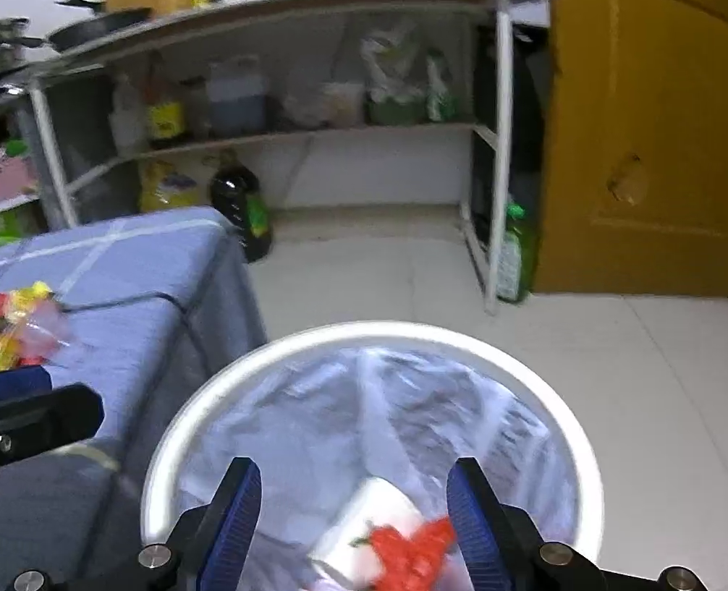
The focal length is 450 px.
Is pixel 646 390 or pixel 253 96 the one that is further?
pixel 253 96

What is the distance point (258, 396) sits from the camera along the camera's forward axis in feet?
0.939

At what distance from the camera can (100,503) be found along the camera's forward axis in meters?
0.184

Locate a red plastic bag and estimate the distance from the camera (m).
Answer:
[400, 579], 0.272 m

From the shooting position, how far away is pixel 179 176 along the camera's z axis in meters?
1.207

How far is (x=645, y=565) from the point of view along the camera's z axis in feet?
1.541

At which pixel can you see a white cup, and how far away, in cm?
(353, 527), 30.1 cm

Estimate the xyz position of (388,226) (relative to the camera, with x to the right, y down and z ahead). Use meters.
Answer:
(0.076, -0.216, 1.386)

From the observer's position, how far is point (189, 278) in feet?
1.213

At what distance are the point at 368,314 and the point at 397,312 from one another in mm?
68

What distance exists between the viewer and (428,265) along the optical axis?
122.4 centimetres

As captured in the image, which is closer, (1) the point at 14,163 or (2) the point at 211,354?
(2) the point at 211,354

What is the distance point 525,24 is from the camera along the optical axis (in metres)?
0.965

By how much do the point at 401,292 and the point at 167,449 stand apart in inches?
36.16

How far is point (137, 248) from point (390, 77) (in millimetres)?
808

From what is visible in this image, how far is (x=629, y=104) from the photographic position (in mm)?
812

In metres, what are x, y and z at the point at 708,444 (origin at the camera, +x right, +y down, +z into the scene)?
(0.674, 0.257, 0.638)

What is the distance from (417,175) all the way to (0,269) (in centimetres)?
112.3

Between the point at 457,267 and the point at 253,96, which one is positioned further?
the point at 457,267
